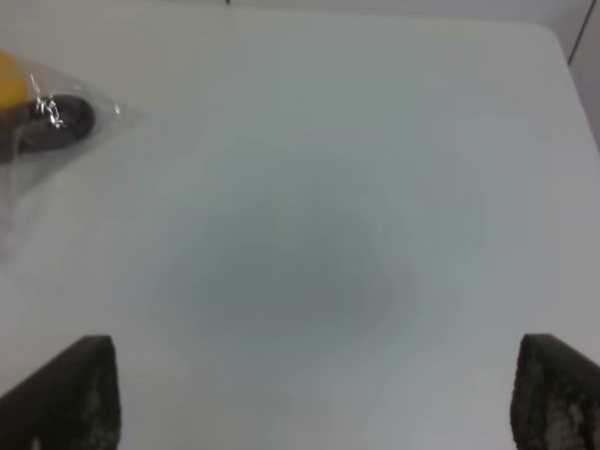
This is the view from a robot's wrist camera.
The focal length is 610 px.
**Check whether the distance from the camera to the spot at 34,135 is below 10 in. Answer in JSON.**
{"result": false}

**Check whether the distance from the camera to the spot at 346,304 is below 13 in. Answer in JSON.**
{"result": false}

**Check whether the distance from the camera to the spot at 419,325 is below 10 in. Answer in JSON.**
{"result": false}

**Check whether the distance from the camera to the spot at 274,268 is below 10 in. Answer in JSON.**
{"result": false}

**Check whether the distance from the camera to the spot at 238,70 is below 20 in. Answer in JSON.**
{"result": false}

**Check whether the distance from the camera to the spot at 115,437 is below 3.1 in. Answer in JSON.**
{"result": false}

